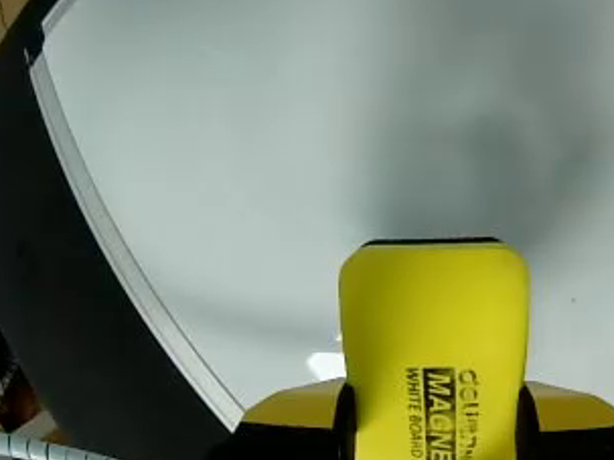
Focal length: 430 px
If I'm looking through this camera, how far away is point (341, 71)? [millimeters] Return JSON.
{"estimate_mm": 171}

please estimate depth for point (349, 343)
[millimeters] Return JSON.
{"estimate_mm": 101}

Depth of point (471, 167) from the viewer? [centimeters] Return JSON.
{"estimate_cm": 16.0}

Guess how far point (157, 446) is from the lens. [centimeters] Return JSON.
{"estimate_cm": 22.7}

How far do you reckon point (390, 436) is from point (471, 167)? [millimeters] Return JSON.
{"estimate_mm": 110}

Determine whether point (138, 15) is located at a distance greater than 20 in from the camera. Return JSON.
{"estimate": false}

